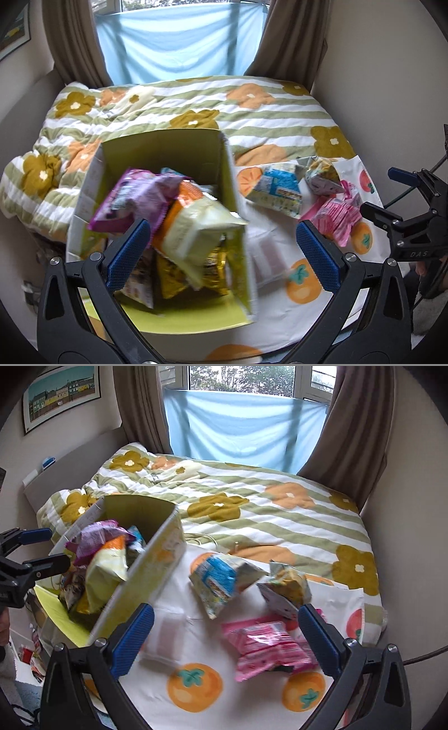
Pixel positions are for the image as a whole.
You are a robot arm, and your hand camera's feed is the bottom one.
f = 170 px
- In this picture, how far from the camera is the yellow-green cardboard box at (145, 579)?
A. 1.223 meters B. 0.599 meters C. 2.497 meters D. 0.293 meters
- D
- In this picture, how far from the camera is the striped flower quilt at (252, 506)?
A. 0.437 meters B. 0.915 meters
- B
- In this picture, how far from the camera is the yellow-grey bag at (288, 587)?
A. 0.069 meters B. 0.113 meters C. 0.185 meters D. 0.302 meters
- D
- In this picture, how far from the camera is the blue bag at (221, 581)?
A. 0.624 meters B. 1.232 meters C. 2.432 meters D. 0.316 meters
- D
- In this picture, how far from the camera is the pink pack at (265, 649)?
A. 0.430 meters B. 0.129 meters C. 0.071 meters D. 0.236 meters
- D
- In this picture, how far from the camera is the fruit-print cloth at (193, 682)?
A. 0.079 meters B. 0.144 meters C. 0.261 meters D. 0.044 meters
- C
